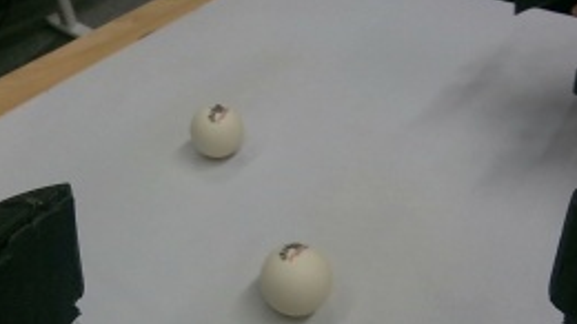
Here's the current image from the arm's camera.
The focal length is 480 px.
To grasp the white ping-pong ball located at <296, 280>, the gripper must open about 3.9 cm.
